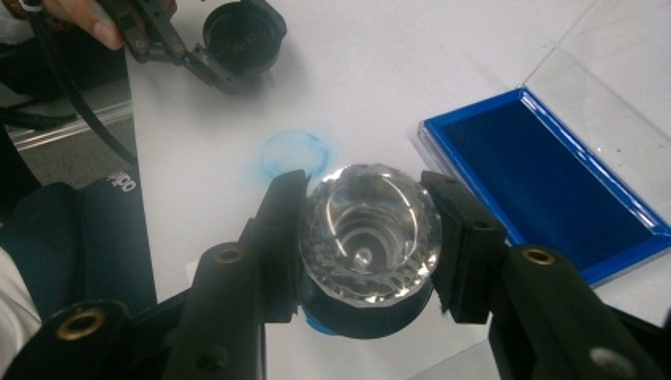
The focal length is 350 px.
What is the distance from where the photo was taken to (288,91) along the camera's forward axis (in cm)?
27.7

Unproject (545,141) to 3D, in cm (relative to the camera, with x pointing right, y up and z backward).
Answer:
(13.9, 3.2, -22.6)

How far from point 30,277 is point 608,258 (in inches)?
14.43

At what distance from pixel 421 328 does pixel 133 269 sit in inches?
7.81

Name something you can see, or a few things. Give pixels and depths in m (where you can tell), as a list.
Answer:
- dark cable (72, 87)
- round stamp (369, 233): 0.087 m

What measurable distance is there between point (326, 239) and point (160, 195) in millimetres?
187

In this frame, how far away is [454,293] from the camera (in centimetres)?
8.2

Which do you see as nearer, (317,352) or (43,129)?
(317,352)

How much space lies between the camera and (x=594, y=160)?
0.214 meters

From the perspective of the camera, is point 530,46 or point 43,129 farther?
point 43,129

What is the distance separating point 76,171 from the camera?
1.052 meters

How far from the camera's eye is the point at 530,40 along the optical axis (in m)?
0.300

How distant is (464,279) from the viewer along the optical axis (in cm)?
7.8

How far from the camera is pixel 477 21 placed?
316 mm

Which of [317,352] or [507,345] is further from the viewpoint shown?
[317,352]

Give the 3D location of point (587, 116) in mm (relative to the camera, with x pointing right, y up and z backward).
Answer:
(188, 55, -254)

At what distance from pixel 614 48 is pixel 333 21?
0.245 metres

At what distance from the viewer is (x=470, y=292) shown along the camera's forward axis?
78 mm
